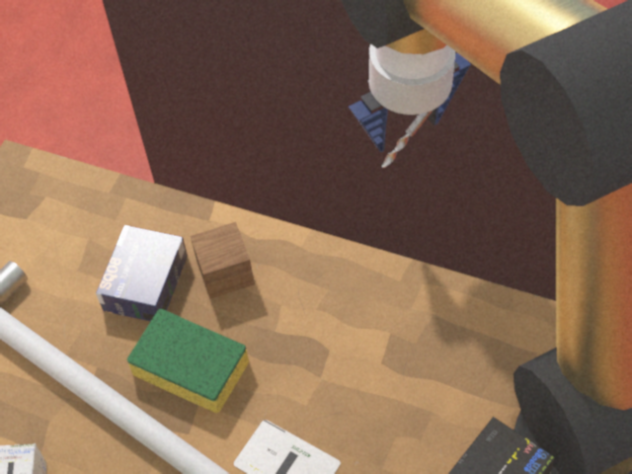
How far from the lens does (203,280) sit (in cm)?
126.6

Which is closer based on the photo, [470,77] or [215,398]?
[215,398]

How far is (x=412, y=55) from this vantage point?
108.0cm

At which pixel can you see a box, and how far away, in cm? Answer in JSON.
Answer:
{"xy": [141, 274], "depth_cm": 124.4}

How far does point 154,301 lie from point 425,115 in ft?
1.054

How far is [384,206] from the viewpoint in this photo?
5.542 ft

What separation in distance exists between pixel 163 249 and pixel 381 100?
0.278 meters

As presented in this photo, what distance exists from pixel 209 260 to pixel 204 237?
2.8 cm

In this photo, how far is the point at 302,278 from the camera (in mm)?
1273

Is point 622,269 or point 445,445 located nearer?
point 622,269

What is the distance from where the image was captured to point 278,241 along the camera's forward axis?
4.264 feet

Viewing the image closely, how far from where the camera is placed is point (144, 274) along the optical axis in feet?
4.081

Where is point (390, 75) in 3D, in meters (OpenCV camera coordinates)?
(0.066, -0.144, 1.113)

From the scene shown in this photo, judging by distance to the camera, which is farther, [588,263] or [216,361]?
[216,361]

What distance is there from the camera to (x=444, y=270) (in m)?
1.269

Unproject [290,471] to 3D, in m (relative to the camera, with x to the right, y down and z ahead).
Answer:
(-0.023, 0.217, 1.159)

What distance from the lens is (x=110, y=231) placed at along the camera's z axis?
1319mm

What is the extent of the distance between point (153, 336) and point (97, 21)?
1246 mm
